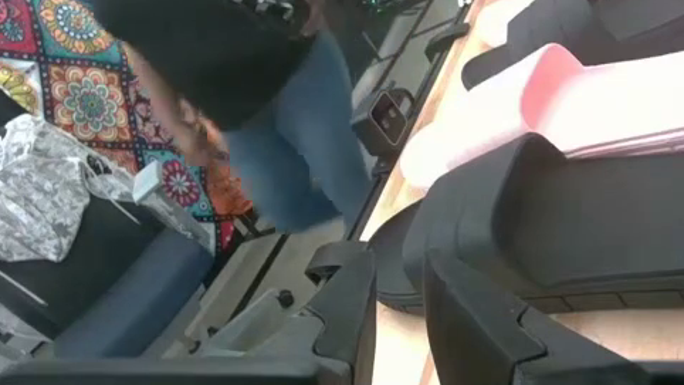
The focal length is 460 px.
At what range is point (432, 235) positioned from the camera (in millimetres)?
238

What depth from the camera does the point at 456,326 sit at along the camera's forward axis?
3.26 inches

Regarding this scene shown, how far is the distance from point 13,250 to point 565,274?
1.725 meters

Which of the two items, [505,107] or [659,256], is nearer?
[659,256]

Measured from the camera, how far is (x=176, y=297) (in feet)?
4.736

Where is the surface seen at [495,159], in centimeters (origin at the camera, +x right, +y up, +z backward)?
(8.3, 1.7, -24.5)

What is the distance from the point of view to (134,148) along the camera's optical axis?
200.9 centimetres

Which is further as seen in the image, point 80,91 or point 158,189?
point 80,91

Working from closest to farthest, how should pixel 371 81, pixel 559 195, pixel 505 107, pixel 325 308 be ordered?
pixel 325 308 < pixel 559 195 < pixel 505 107 < pixel 371 81

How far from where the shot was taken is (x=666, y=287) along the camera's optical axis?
0.183m

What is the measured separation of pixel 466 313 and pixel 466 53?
0.499 metres

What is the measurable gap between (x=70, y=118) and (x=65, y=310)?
29.70 inches

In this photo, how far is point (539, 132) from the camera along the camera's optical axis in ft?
0.889

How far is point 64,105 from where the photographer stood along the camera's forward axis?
6.030ft

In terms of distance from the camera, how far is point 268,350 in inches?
2.39

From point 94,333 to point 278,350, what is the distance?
1.636 metres

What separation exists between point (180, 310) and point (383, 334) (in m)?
1.317

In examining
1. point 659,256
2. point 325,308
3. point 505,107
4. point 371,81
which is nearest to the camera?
point 325,308

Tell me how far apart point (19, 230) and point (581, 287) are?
1.726 m

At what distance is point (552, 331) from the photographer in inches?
2.59

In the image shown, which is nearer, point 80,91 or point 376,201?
point 376,201

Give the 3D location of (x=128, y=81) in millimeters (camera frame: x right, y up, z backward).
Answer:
(-919, 477, -2006)

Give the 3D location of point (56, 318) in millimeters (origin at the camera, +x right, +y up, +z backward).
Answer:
(-945, -418, -1555)
